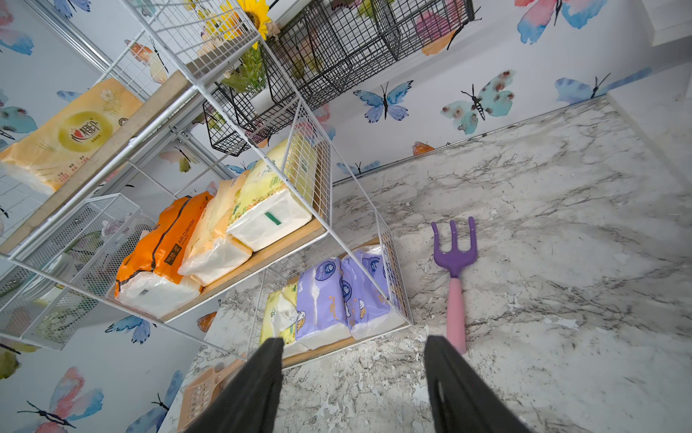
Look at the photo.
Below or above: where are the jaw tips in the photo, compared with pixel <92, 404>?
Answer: above
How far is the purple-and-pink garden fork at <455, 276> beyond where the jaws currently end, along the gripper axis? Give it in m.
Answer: 0.253
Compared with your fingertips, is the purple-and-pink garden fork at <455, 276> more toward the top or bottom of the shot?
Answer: top
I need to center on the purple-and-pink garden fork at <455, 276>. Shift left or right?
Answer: right
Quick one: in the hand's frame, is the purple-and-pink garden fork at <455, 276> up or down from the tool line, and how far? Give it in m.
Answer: down: 0.175
